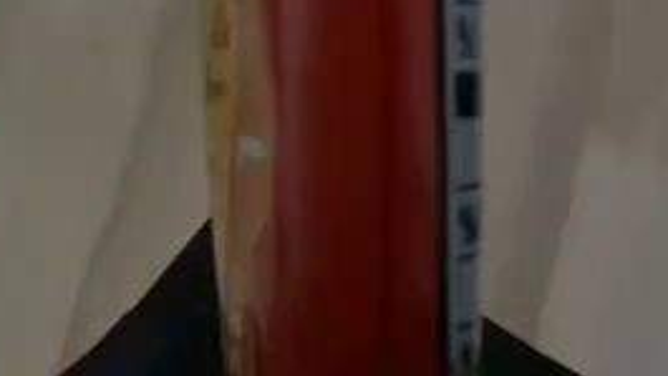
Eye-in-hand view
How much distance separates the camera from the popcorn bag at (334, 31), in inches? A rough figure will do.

2in.

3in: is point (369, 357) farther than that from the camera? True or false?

False.

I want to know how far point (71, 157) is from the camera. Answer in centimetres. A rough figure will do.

27cm.

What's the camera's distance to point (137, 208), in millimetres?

264mm.

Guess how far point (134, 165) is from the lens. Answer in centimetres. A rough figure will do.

27cm.

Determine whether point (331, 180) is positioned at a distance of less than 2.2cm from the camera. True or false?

False.

